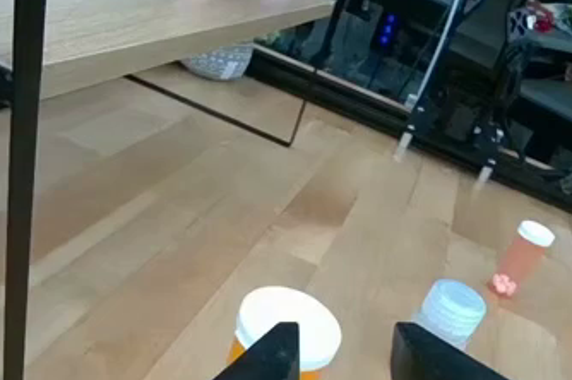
The white-capped orange bottle located at 312,320 lies ahead of the gripper tips, along the gripper axis, by 4.9 inches.
